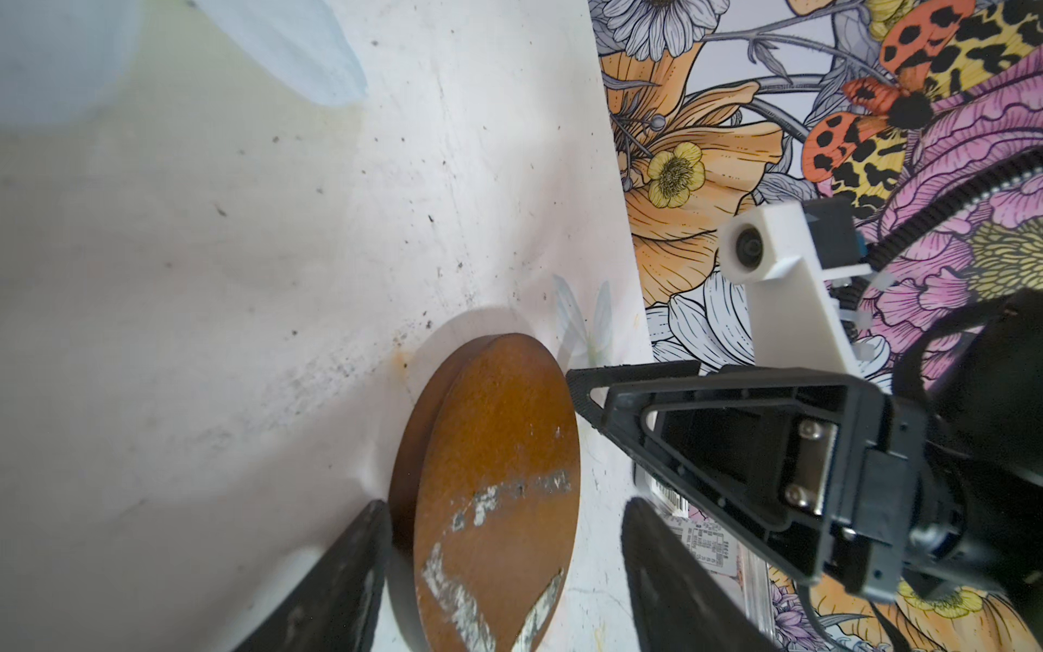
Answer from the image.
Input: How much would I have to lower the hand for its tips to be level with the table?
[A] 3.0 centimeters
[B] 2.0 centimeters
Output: [A]
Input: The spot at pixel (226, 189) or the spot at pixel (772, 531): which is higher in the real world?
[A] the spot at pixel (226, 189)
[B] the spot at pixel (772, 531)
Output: [B]
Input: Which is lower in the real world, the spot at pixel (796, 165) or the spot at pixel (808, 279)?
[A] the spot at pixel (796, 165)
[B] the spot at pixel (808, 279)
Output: [B]
